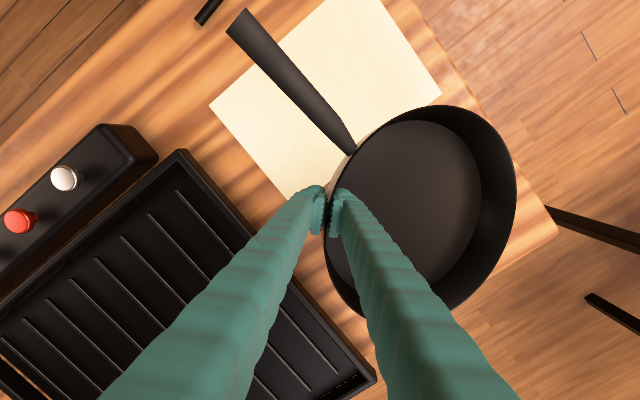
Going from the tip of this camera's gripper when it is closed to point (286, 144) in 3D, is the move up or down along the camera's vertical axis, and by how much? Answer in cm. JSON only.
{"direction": "up", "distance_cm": 11.9}

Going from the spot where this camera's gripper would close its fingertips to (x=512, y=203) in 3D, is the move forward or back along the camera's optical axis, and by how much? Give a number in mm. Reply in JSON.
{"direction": "forward", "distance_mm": 56}

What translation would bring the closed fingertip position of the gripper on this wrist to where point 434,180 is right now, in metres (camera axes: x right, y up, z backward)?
(0.138, 0.035, -0.055)

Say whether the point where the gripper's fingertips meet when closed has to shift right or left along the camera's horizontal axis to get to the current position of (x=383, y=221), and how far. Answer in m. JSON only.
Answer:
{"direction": "right", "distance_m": 0.071}

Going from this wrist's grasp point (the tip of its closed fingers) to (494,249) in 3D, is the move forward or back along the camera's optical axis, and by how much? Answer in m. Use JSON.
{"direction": "forward", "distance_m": 0.073}

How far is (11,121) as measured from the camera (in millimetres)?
1289

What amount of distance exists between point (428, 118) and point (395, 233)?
0.143 meters

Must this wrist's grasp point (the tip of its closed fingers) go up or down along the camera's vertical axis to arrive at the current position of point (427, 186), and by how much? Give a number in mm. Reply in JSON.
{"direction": "up", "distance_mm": 28}

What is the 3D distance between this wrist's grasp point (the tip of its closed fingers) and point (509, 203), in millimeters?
243

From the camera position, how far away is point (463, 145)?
1.181 ft

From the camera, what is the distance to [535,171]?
4.220 ft

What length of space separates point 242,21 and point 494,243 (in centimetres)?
38.5

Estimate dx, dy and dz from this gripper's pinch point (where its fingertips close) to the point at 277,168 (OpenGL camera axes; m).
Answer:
(-0.092, 0.073, -0.260)

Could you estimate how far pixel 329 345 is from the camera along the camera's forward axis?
2.025 feet

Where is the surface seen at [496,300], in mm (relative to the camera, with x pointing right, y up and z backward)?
(889, -506, -1425)

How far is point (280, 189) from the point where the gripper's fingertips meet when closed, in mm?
284

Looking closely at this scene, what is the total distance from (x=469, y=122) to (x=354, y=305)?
24.4 cm

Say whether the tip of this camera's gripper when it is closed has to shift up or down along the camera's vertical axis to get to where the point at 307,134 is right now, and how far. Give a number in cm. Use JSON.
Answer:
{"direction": "up", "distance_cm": 13.7}

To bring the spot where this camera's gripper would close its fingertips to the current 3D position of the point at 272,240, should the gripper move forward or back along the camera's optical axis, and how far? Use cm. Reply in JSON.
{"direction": "back", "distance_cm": 15.5}

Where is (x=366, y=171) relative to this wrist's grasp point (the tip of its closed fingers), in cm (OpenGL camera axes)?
(4.6, 4.3, -2.1)
